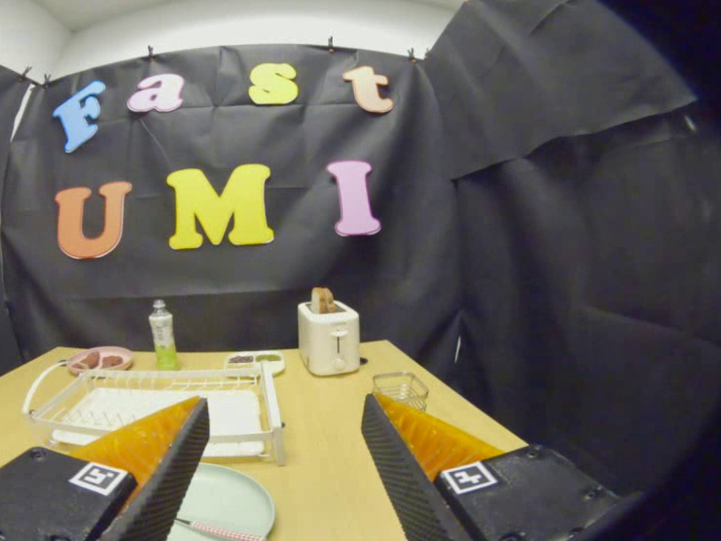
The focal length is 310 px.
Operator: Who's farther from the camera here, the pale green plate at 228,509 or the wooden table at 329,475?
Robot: the wooden table
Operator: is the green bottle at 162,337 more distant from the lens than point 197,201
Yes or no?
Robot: no
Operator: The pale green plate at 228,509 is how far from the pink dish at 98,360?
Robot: 69.9 cm
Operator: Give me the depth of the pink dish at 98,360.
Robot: 61.5 cm
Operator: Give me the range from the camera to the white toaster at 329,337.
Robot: 70.6 cm
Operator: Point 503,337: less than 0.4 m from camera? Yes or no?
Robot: no
